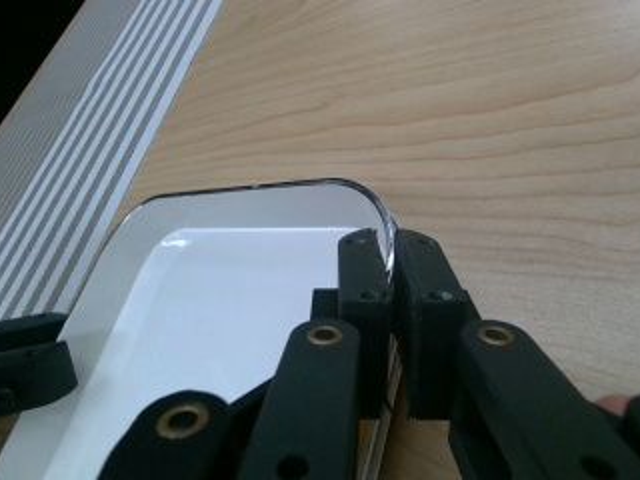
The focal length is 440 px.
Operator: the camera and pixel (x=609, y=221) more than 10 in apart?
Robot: Nope.
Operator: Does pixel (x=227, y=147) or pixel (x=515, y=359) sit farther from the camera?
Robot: Pixel (x=227, y=147).
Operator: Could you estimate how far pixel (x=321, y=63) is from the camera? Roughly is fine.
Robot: Around 9 in.
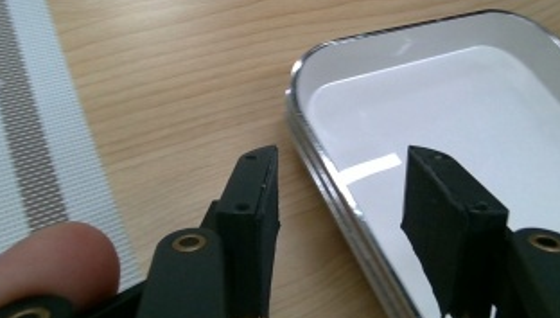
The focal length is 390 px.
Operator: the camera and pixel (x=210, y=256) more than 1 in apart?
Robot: Yep.
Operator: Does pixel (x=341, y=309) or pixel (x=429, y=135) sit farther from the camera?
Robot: Pixel (x=429, y=135).
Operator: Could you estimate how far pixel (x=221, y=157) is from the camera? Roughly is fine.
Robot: Around 6 in.
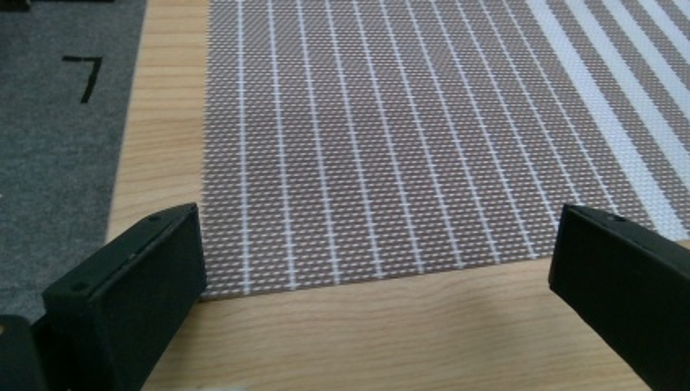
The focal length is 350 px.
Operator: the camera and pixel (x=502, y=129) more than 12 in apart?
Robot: Nope.
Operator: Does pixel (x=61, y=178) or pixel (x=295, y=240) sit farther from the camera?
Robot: Pixel (x=61, y=178).
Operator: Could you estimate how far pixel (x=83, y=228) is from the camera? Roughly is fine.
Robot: Around 29 in.
